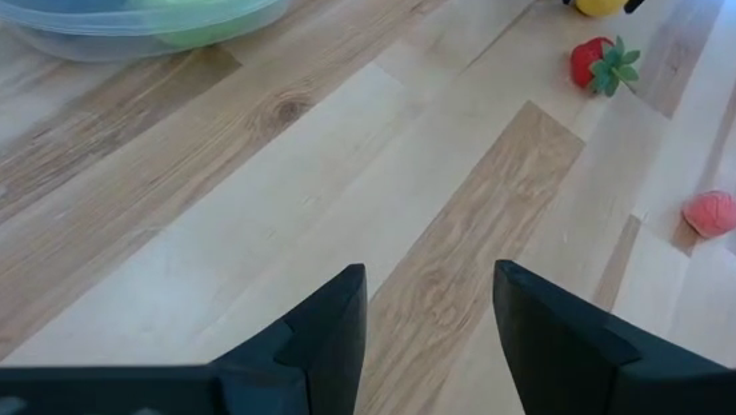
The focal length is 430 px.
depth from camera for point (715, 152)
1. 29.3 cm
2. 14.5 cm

1.

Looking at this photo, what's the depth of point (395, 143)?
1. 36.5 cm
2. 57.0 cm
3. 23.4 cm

3.

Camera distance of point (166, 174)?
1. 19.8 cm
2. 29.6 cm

1.

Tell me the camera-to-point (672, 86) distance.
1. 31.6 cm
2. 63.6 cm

1.

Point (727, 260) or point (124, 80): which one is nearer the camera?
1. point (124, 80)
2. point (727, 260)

1.

